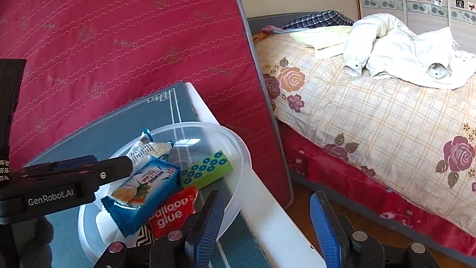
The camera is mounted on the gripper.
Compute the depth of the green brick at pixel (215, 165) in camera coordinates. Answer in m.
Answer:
0.225
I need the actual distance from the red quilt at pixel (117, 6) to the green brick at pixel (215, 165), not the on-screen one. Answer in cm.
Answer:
76.4
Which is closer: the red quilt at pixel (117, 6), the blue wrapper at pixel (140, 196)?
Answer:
blue wrapper
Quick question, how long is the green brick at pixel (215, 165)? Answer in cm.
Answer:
6.0
